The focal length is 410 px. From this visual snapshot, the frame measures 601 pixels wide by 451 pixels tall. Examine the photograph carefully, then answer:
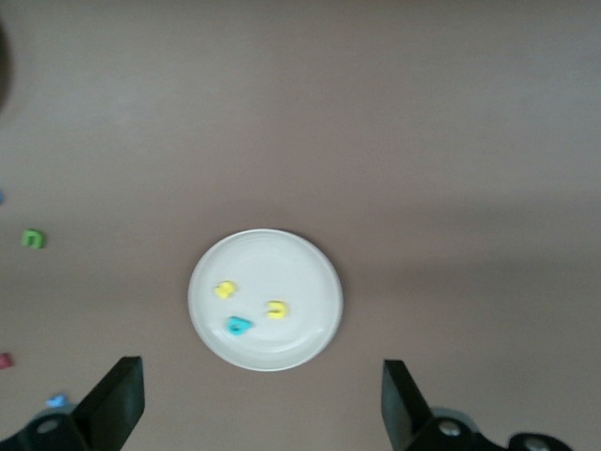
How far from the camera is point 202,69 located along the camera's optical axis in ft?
1.637

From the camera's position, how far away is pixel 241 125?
512 mm

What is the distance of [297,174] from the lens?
0.523 m

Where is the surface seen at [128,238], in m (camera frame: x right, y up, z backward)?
(-0.234, -0.018, -0.548)

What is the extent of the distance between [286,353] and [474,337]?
0.851 feet

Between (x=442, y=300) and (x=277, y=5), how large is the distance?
1.417 feet

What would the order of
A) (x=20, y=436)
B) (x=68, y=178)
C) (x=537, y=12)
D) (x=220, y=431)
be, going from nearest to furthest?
1. (x=20, y=436)
2. (x=537, y=12)
3. (x=68, y=178)
4. (x=220, y=431)

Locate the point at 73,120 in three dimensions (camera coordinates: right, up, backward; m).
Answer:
(-0.294, 0.137, -0.517)

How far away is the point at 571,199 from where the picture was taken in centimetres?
51.9

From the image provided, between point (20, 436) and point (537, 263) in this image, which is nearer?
point (20, 436)

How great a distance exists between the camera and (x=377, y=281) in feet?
1.800

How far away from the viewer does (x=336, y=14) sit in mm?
482

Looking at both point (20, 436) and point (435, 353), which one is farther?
point (435, 353)

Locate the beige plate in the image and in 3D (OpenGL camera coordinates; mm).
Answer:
[270,261], at (-41, -48, -542)

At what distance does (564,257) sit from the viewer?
53.5cm

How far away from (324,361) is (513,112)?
0.409 meters

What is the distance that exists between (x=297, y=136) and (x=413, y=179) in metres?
0.158

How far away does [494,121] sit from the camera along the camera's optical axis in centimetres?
50.2
